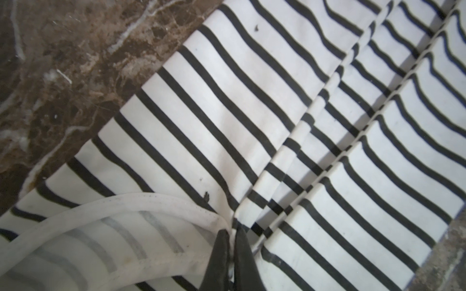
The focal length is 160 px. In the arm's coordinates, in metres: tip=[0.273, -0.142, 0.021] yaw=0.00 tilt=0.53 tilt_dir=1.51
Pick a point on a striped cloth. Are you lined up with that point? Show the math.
Striped cloth: pixel (296, 123)
Spot straight below the gripper: (230, 234)
Gap right in the image ≈ 0.041 m
Gap up in the image ≈ 0.063 m
Image right, in the arm's axes = (cos(yaw), sin(yaw)) = (cos(0.00), sin(0.00)) = (1.000, 0.000)
Image up, in the arm's axes = (-sin(yaw), cos(yaw)) = (0.000, 1.000)
Move = gap right × image right + gap up × image up = 0.041 × (1.000, 0.000) + 0.063 × (0.000, 1.000) = (0.041, 0.063) m
New position = tip + move = (0.273, -0.142) + (0.041, 0.063) = (0.314, -0.079) m
Length of the move = √(0.041² + 0.063²) = 0.075 m
Lined up (within 0.02 m)? 0.075 ≥ 0.02, so no
